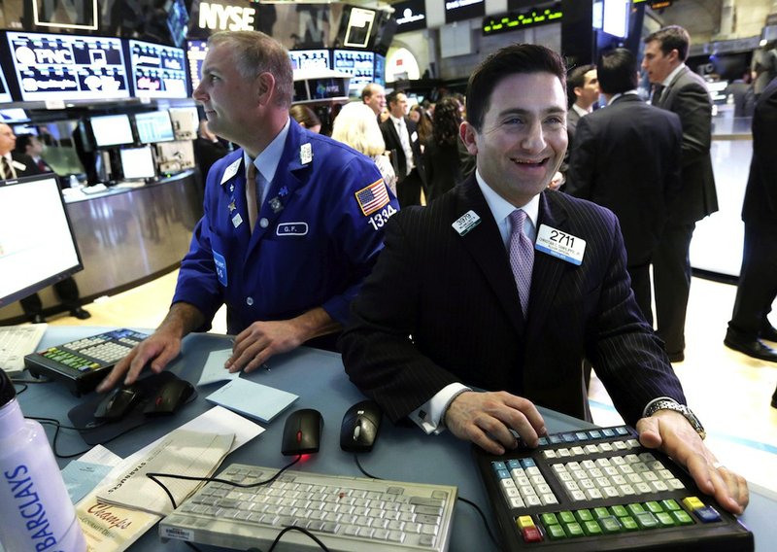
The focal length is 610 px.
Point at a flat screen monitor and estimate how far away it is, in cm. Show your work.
Pixel: (68, 67)
Endpoints: (11, 58), (126, 74)
Size in the image = √((126 − 11)² + (74 − 58)²) = 116 px
Real size ≈ 80.1 cm
Distance = focal length × real size / size in the image = 610 × 80.1 / 116 = 421.2 cm
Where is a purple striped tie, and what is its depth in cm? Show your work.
Pixel: (521, 257)
Endpoints: (517, 209), (524, 317)
Size in the image = √((524 − 517)² + (317 − 209)²) = 108 px
Real size ≈ 19.8 cm
Distance = focal length × real size / size in the image = 610 × 19.8 / 108 = 111.8 cm
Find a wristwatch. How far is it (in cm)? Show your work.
Pixel: (677, 409)
Endpoints: (654, 402), (706, 431)
Size in the image = √((706 − 654)² + (431 − 402)²) = 60 px
Real size ≈ 9.4 cm
Distance = focal length × real size / size in the image = 610 × 9.4 / 60 = 95.6 cm
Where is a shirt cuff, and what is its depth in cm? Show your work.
Pixel: (436, 409)
Endpoints: (420, 427), (459, 383)
Size in the image = √((459 − 420)² + (427 − 383)²) = 59 px
Real size ≈ 9.5 cm
Distance = focal length × real size / size in the image = 610 × 9.5 / 59 = 98.2 cm
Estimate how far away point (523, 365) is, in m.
1.113
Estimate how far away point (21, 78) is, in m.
3.961
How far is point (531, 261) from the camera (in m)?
1.114
